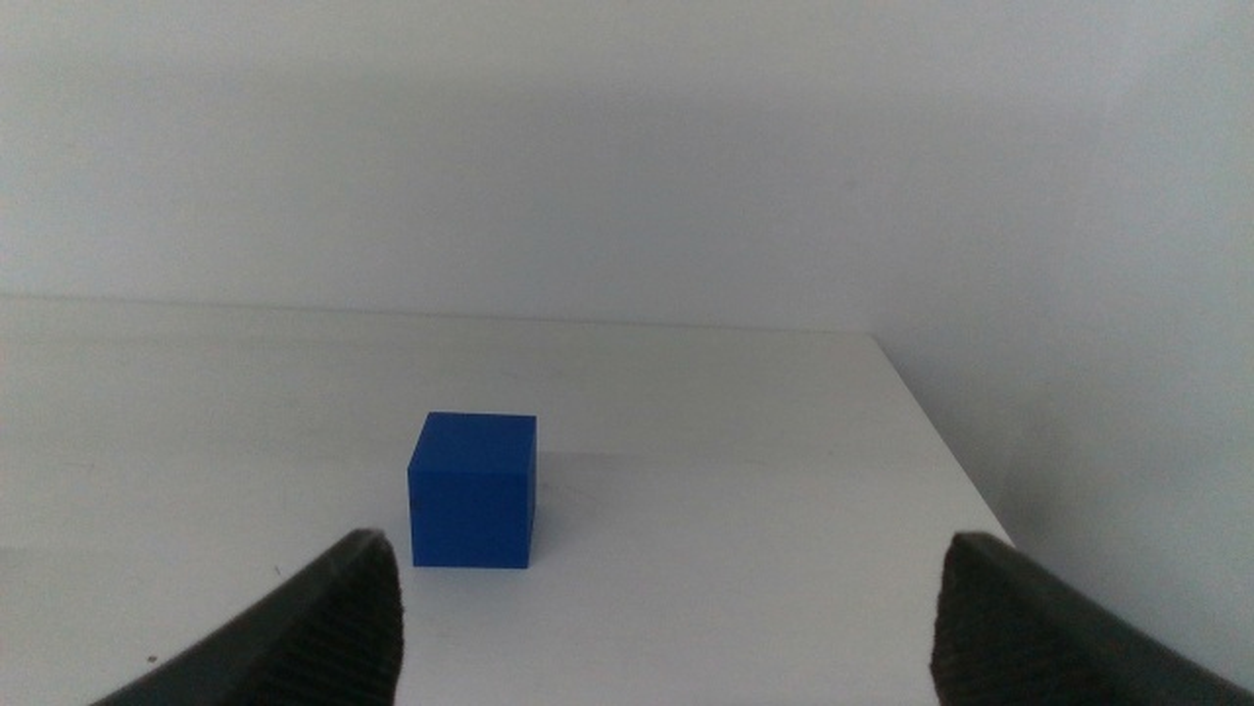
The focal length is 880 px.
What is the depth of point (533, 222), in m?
0.634
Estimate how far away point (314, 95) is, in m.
0.596
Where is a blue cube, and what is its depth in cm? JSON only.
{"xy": [475, 491], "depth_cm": 37.4}
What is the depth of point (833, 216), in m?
0.635
